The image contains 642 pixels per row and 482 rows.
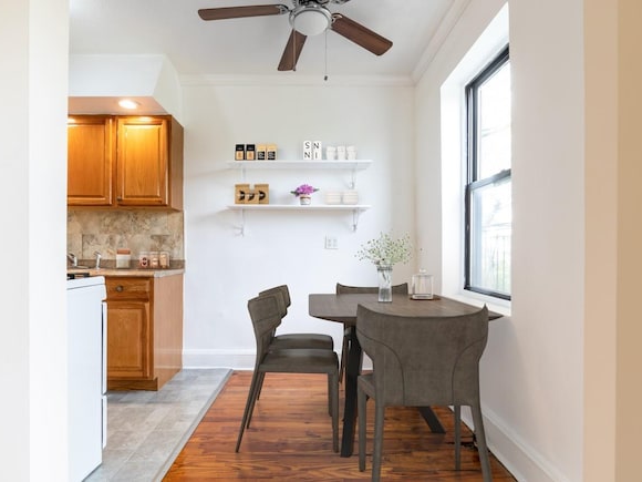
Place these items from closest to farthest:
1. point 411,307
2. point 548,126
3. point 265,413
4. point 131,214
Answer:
point 548,126
point 411,307
point 265,413
point 131,214

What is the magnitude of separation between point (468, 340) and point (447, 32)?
7.73ft

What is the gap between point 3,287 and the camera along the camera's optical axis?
116cm

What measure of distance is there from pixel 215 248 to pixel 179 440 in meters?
1.94

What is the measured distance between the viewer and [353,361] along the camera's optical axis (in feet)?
7.47

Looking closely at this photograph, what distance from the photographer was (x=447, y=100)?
10.8 feet

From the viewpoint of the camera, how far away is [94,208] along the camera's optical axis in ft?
12.4

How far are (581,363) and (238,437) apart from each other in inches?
68.4

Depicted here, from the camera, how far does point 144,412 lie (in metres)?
2.88

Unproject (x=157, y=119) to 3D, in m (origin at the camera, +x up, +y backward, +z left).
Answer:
(1.07, -3.71, 1.43)

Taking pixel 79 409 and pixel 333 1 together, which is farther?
pixel 333 1

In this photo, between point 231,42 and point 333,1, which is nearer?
point 333,1

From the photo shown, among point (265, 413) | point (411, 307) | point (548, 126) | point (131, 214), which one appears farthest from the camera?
point (131, 214)

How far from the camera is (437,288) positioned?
11.1 feet

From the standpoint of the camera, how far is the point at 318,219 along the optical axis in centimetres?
404

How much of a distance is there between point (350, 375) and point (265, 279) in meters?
1.93

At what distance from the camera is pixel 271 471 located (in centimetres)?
208

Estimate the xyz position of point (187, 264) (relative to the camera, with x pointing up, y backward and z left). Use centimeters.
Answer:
(-22, -403, 127)

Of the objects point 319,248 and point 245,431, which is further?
point 319,248

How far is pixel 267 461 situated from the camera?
7.14ft

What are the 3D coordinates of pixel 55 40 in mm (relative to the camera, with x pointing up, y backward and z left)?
(608, -1287, 805)

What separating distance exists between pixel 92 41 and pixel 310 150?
1.92m

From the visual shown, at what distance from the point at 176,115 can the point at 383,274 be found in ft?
8.38
